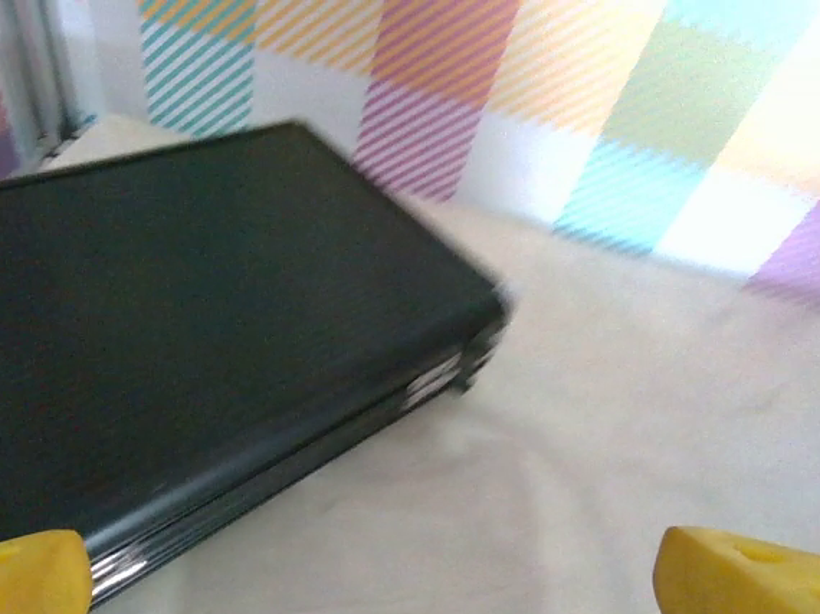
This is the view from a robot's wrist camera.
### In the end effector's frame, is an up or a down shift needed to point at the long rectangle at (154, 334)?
Move the gripper down.

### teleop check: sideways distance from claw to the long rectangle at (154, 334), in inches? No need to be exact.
Estimate: 3in left.

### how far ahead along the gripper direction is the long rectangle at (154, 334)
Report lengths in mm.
146mm or so.

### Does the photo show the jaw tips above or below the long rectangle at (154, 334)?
In the photo, the jaw tips are below the long rectangle at (154, 334).

